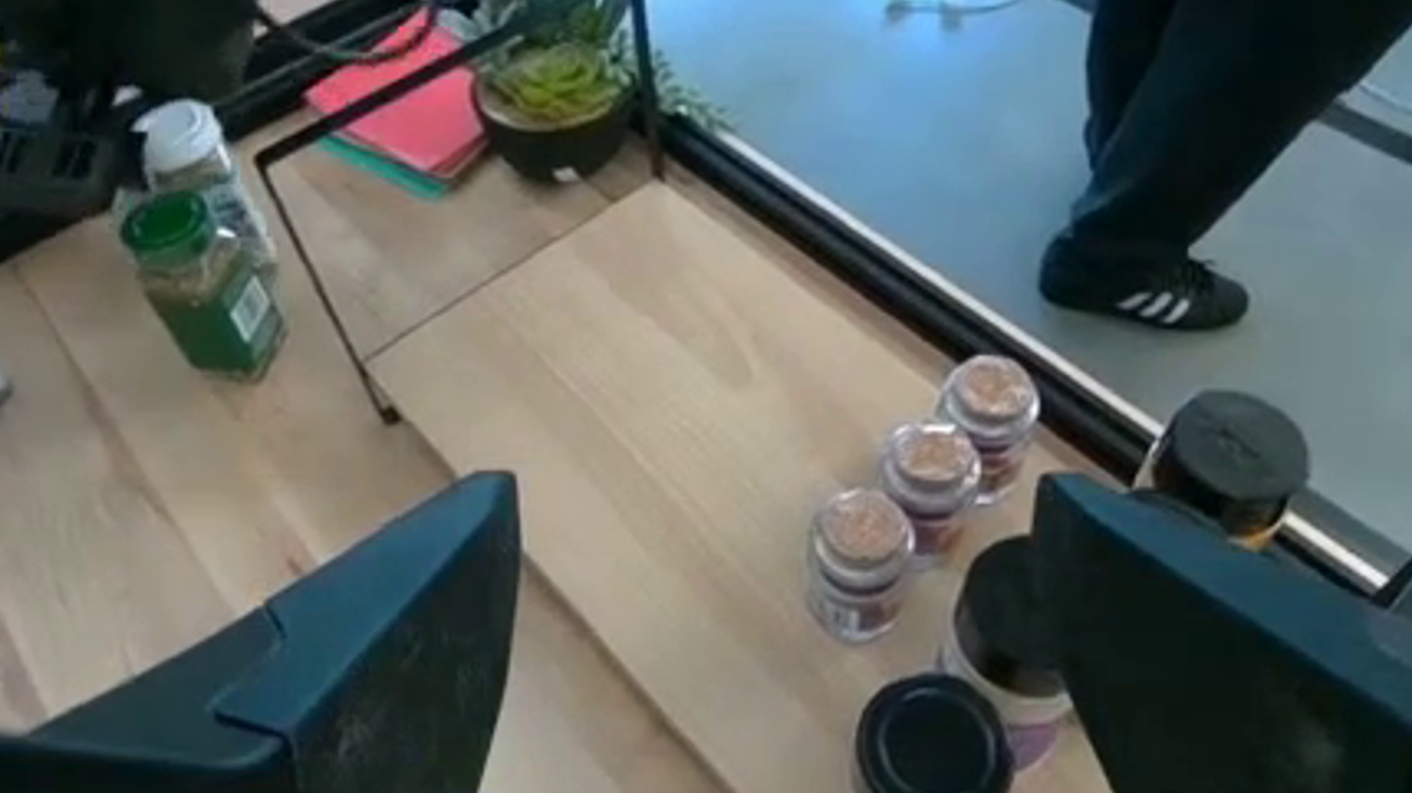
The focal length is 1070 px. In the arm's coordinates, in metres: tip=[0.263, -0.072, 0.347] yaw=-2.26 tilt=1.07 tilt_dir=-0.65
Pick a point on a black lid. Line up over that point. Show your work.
Black lid: pixel (929, 745)
Where the gripper would land: below the picture
Error right in the picture ≈ 0.043 m
Error up in the picture ≈ 0.051 m
Picture right, in the arm's axes = (cos(yaw), sin(yaw)) = (cos(-2.26), sin(-2.26)) = (-0.636, -0.772)
Picture up, in the arm's axes = (-sin(yaw), cos(yaw)) = (0.772, -0.636)
Move = error right × picture right + error up × picture up = 0.043 × (-0.636, -0.772) + 0.051 × (0.772, -0.636) = (0.012, -0.066) m
New position = tip + move = (0.263, -0.072) + (0.012, -0.066) = (0.275, -0.138) m
Distance to move = √(0.012² + (-0.066)²) = 0.067 m
Lined up already (within 0.02 m)? 0.067 ≥ 0.02, so no
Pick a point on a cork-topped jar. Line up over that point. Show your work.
Cork-topped jar: pixel (929, 459)
Where the gripper would land: below the picture
Error right in the picture ≈ 0.065 m
Error up in the picture ≈ 0.176 m
Picture right, in the arm's axes = (cos(yaw), sin(yaw)) = (cos(-2.26), sin(-2.26)) = (-0.636, -0.772)
Picture up, in the arm's axes = (-sin(yaw), cos(yaw)) = (0.772, -0.636)
Move = error right × picture right + error up × picture up = 0.065 × (-0.636, -0.772) + 0.176 × (0.772, -0.636) = (0.095, -0.162) m
New position = tip + move = (0.263, -0.072) + (0.095, -0.162) = (0.358, -0.234) m
Distance to move = √(0.095² + (-0.162)²) = 0.188 m
Lined up already (within 0.02 m)? 0.188 ≥ 0.02, so no
